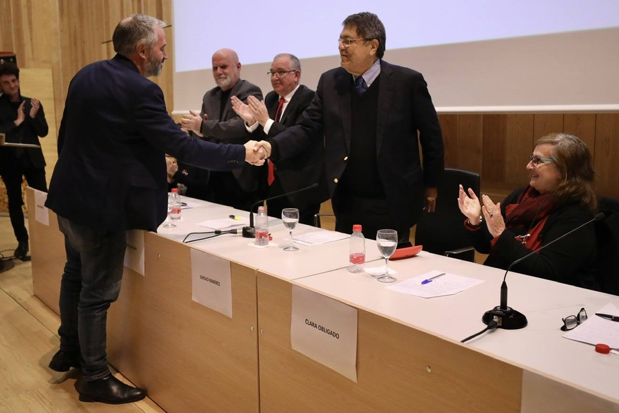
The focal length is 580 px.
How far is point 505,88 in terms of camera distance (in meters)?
3.13

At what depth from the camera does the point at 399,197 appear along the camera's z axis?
270 cm

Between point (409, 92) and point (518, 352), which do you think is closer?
point (518, 352)

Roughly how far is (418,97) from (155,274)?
142 cm

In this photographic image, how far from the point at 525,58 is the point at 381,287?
6.18 ft

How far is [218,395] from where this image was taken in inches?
81.0

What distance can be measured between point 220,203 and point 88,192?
58.6 inches

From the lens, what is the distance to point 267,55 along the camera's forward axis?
451cm

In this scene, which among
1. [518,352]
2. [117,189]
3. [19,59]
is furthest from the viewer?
[19,59]

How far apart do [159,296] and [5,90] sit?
10.8ft

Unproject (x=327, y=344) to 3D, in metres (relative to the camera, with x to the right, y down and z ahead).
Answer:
(0.05, 0.38, 1.57)

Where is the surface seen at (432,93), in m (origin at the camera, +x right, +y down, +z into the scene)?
(0.74, -0.68, 3.49)

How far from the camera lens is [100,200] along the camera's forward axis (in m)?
2.21

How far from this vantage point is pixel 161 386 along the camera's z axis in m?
2.41

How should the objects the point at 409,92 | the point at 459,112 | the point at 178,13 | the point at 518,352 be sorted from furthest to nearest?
the point at 178,13, the point at 459,112, the point at 409,92, the point at 518,352

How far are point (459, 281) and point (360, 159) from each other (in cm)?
108

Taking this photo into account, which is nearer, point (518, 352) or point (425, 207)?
point (518, 352)

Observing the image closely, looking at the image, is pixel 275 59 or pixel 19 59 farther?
pixel 19 59

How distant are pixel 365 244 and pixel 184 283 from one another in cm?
73

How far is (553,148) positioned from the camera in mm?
2096

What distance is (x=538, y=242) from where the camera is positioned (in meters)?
2.07

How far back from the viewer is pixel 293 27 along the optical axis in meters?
4.20

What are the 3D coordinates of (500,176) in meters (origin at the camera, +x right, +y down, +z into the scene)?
(1.33, -0.21, 4.04)
